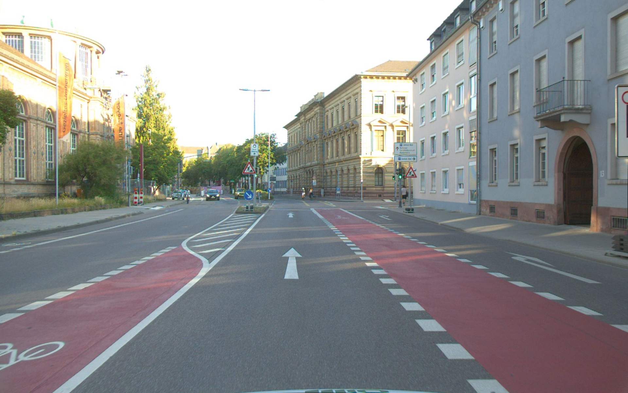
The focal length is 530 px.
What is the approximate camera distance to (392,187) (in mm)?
72982

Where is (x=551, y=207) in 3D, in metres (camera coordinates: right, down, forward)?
(9.84, 0.56, 22.40)

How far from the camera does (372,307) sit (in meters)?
6.81

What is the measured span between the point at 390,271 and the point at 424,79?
3640 centimetres

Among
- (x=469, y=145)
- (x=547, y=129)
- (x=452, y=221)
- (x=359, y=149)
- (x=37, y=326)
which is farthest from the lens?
(x=359, y=149)

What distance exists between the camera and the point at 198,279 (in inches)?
343

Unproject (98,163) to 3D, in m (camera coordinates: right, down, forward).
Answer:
(-17.18, -2.19, 41.09)

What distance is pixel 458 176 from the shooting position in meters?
35.5

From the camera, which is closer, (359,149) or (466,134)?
(466,134)

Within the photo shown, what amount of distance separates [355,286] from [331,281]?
1.99 ft

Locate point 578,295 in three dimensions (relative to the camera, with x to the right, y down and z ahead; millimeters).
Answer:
(3897, 1458, 7934)

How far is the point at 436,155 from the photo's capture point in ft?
132

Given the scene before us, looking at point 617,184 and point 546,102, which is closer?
point 617,184

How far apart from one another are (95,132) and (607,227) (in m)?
46.1

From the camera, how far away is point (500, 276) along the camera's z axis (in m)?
9.41

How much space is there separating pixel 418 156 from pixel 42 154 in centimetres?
3061

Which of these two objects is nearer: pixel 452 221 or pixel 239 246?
pixel 239 246

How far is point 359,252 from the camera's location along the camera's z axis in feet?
41.0

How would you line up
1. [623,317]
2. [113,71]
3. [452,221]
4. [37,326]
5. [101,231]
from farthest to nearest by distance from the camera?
[113,71]
[452,221]
[101,231]
[623,317]
[37,326]

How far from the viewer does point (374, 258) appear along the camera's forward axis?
11.5 meters

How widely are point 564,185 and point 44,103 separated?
3815 centimetres

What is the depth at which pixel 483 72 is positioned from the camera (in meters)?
30.7

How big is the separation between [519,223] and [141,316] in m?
18.9
